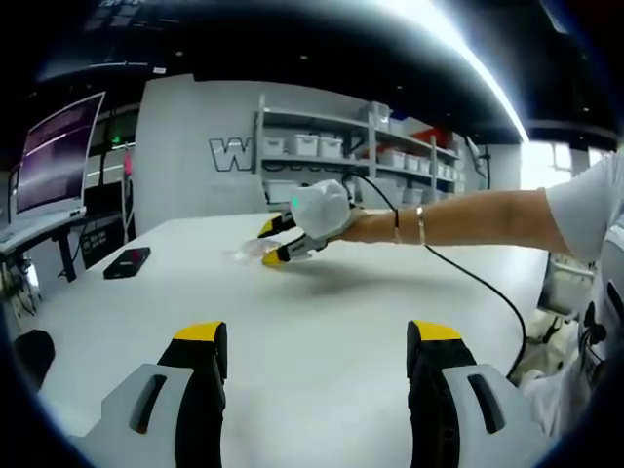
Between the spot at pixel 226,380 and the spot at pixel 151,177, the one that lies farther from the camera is the spot at pixel 151,177.
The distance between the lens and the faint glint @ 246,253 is 42.2cm.
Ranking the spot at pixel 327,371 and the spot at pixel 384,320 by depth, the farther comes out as the spot at pixel 384,320.
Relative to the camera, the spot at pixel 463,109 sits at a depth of 267.9cm.
